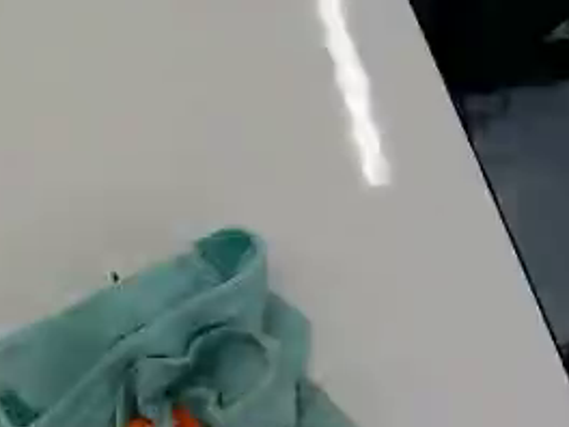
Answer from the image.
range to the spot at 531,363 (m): 0.252
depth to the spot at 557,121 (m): 1.399
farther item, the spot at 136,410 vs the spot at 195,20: spot at 195,20
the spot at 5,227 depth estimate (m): 0.237
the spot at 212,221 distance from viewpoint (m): 0.259
